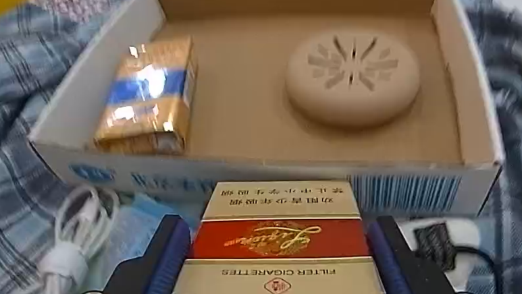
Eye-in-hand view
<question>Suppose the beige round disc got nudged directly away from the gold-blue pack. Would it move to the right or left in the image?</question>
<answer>right</answer>
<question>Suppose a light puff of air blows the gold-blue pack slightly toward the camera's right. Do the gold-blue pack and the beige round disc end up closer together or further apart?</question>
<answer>closer together</answer>
